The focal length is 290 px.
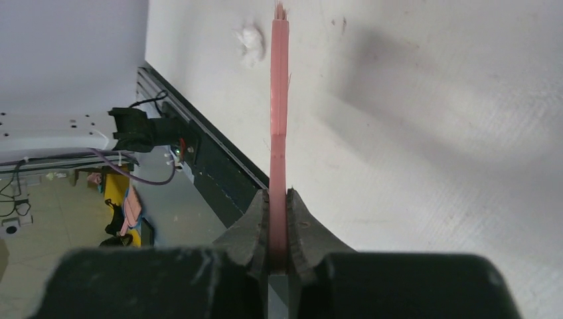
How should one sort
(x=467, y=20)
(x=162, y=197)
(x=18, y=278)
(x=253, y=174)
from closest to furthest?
(x=467, y=20) < (x=253, y=174) < (x=162, y=197) < (x=18, y=278)

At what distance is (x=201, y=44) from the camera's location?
548 millimetres

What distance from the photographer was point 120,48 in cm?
76.0

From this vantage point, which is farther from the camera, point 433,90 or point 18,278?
point 18,278

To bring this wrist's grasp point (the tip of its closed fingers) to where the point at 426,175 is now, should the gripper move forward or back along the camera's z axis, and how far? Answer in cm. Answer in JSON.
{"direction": "forward", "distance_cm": 12.3}

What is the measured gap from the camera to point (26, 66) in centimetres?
66.6

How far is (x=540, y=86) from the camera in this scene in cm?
20.7

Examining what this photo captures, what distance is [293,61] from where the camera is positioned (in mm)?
381

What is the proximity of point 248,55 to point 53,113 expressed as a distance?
25.15 inches

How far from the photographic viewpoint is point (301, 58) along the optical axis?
0.371m

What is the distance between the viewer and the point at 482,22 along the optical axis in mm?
227

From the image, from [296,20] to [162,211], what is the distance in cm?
66.1

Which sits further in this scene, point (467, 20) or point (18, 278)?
point (18, 278)

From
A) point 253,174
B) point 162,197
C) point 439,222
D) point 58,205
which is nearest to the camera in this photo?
point 439,222

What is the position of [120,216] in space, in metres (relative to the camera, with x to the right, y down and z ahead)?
(-1.568, 0.533, 2.765)

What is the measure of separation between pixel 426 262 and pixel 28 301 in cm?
322.2

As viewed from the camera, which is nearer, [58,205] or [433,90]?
[433,90]

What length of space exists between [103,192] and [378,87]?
3470 millimetres

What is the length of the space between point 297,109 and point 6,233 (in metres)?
0.993

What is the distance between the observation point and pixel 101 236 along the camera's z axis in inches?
111.68

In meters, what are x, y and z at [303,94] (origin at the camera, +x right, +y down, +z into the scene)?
(0.028, -0.089, 0.376)

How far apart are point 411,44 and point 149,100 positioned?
643mm

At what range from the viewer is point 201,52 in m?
0.551

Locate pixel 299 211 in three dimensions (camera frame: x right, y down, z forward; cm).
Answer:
(0.7, 1.9, 11.1)

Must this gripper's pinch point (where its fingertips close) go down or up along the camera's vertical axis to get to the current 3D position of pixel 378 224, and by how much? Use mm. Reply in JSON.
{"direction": "down", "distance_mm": 52}

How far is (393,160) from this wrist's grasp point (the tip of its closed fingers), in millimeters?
188

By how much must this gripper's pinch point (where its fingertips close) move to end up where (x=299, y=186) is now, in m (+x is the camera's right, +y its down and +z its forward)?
(0.026, 0.016, 0.251)
